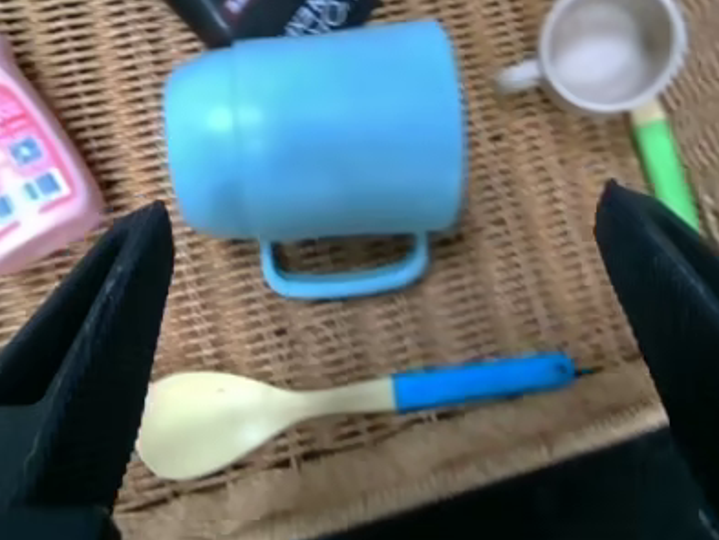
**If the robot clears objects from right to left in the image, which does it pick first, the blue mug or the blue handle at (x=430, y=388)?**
The blue handle.

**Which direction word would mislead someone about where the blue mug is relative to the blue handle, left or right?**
Right.

